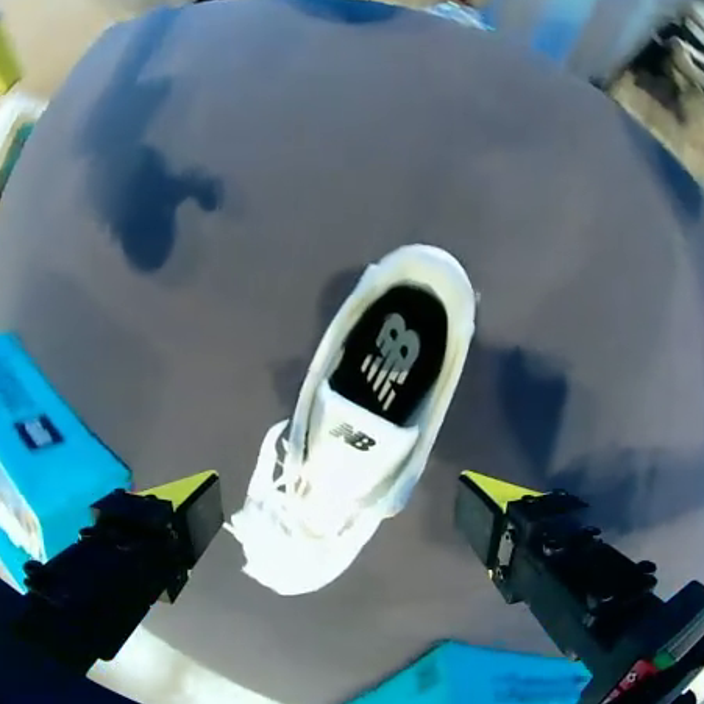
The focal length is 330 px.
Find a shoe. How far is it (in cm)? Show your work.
Position in the image: (341, 465)
Edge pixels: (302, 387), (426, 459)
Size in pixels = √((426 - 302)² + (459 - 387)²) = 143 px
Real size ≈ 7.4 cm
Distance from the camera = focal length · real size / size in pixels = 330 · 7.4 / 143 = 17.1 cm
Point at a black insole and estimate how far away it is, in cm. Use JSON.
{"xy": [386, 372], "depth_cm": 21.3}
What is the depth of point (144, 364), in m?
0.291
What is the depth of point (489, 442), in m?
0.245
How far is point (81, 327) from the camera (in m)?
0.306
